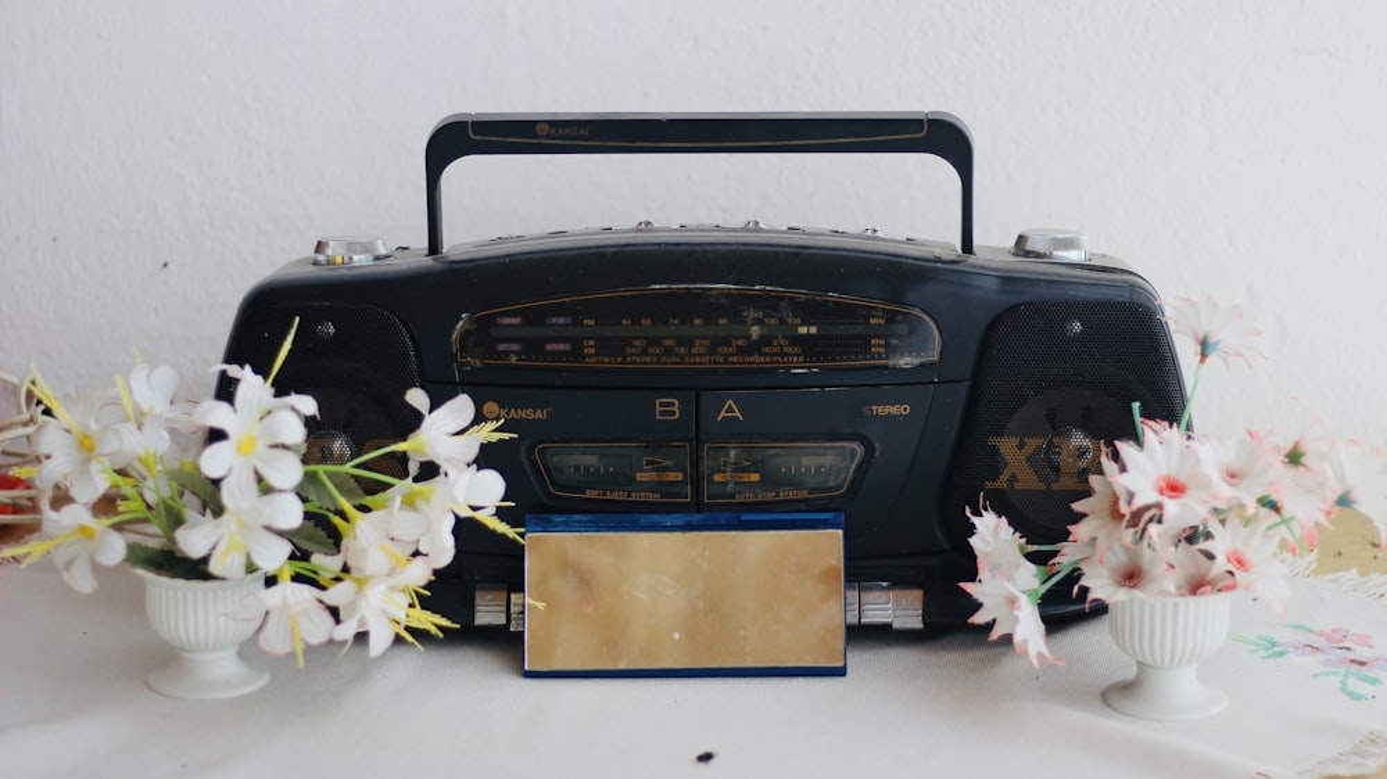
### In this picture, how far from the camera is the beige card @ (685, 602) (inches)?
42.5 inches

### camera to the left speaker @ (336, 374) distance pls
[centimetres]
109.6 centimetres

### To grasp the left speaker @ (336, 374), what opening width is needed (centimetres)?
9.6 centimetres

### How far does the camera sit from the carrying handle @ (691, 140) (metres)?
1.123 metres

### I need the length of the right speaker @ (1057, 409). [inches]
5.6 inches

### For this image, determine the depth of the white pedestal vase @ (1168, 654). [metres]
1.025 metres

